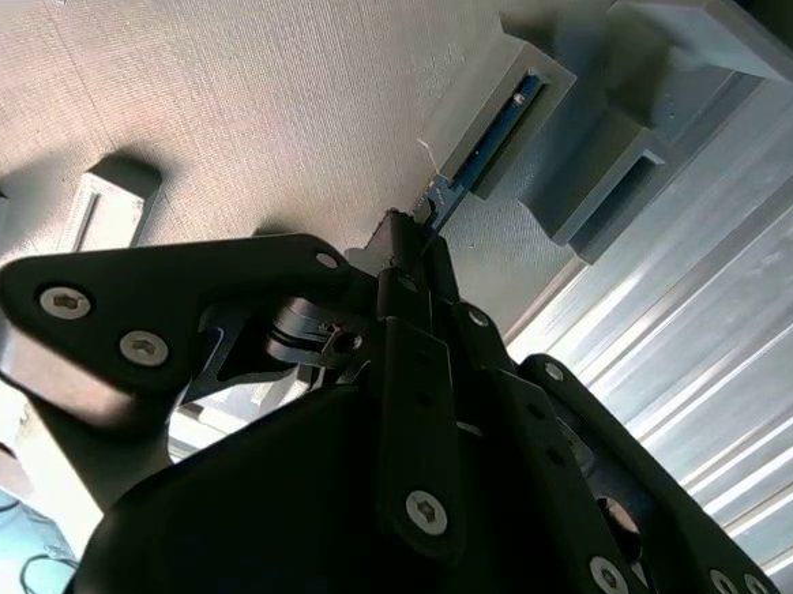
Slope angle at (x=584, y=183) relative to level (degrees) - 89°
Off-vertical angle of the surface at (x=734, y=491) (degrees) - 90°
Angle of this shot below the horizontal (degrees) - 58°
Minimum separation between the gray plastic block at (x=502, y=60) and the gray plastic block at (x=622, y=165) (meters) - 0.021 metres
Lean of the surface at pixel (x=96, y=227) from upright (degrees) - 81°
